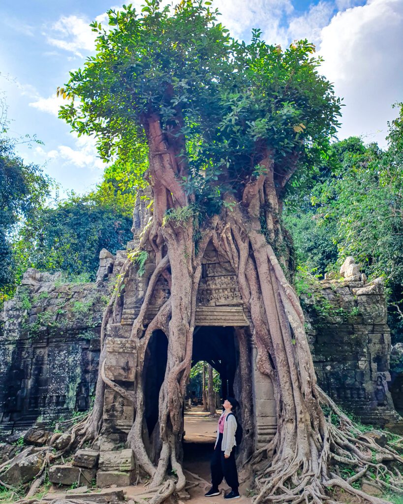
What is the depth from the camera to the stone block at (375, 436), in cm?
546.9
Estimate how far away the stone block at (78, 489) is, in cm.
465.2
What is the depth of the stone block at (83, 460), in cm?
510.9
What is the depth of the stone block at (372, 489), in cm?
439.1
